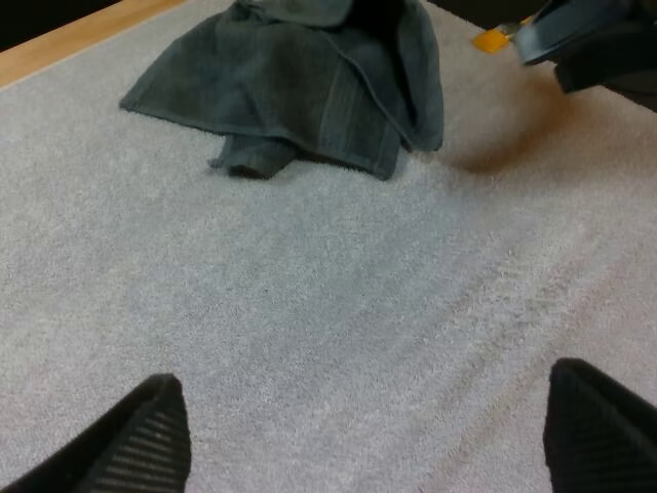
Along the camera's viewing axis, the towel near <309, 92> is 55.0 cm out.
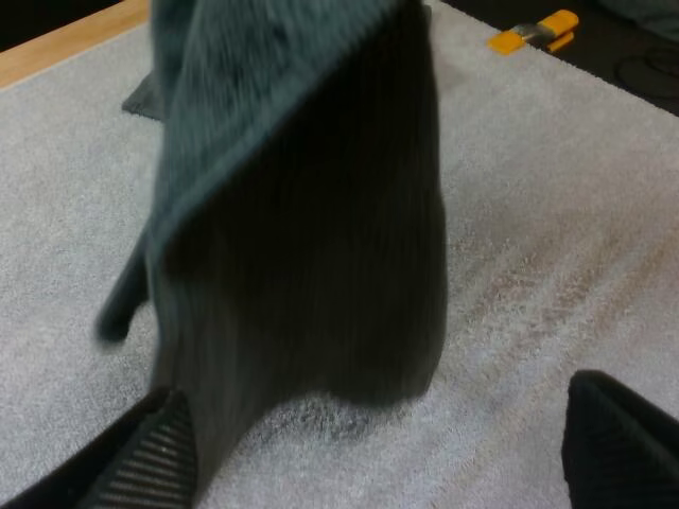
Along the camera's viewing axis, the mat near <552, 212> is 52.2 cm out.
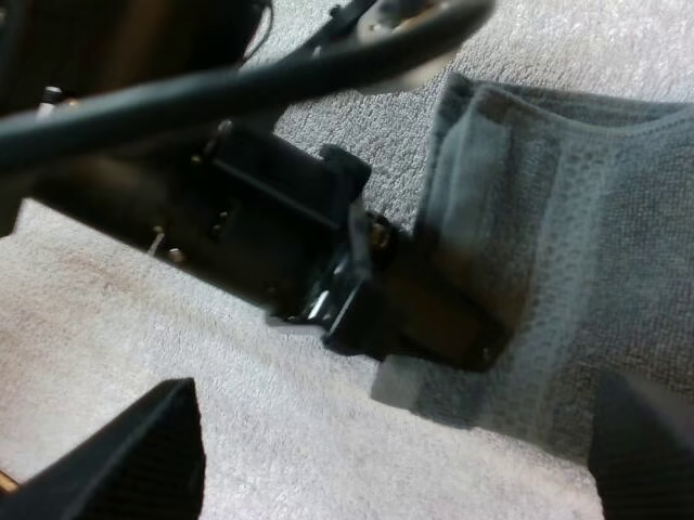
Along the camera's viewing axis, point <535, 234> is 30.9 cm out.
